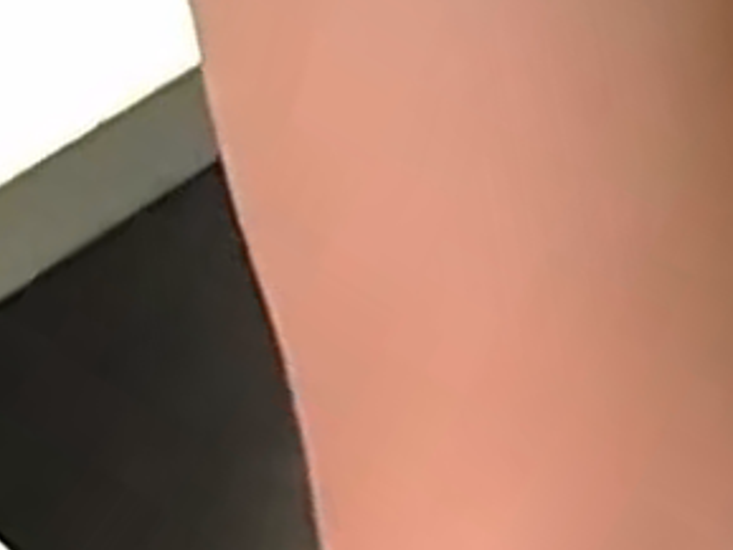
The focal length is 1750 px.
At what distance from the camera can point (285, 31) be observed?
0.238 m

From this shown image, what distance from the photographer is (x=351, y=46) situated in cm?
23.1

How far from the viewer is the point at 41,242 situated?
608 mm

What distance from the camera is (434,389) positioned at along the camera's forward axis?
23.8 centimetres

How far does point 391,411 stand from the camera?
244 millimetres

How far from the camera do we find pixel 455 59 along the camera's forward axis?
8.87 inches

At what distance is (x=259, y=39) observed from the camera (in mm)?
244

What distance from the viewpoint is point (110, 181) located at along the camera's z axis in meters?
0.621

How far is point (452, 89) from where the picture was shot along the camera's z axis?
22.7 cm
